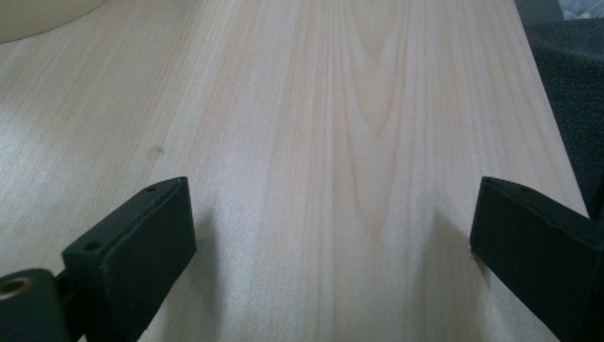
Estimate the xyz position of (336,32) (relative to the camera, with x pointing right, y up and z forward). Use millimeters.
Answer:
(16, 66, 146)

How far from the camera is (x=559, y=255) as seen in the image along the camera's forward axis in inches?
2.54

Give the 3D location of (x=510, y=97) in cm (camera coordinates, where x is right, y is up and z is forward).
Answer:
(8.7, 3.1, 12.9)

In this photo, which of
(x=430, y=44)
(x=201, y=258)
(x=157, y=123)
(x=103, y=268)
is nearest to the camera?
(x=103, y=268)

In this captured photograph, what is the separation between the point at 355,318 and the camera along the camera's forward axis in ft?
0.29

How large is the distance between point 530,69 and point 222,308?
158 mm

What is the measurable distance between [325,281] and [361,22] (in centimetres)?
12.1

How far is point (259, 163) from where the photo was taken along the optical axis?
0.371ft

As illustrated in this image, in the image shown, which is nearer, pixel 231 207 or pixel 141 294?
pixel 141 294

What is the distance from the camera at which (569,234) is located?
0.205ft

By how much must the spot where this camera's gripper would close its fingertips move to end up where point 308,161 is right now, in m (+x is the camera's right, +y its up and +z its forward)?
(-0.007, 0.011, 0.000)

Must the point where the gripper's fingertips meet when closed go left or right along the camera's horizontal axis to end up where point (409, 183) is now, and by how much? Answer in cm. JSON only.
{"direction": "right", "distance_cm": 2.9}

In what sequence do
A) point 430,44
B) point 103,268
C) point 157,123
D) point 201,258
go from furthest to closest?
point 430,44 → point 157,123 → point 201,258 → point 103,268

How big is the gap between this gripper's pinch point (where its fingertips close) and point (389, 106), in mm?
45

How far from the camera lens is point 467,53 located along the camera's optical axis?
0.14m

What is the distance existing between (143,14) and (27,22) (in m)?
0.05

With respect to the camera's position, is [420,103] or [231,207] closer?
[231,207]

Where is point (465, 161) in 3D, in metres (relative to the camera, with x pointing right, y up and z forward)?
(0.060, 0.004, 0.114)

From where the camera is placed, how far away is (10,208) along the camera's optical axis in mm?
104

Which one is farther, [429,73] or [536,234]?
[429,73]

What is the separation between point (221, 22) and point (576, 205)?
161 mm

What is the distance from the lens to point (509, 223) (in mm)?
77

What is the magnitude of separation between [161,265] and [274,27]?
0.12 meters

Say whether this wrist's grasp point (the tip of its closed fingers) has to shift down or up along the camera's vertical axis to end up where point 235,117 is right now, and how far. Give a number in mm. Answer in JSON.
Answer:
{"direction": "up", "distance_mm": 29}

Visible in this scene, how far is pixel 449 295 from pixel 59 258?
12.1 centimetres

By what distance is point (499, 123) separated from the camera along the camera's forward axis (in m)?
0.12

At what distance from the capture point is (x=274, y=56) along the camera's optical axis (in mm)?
138
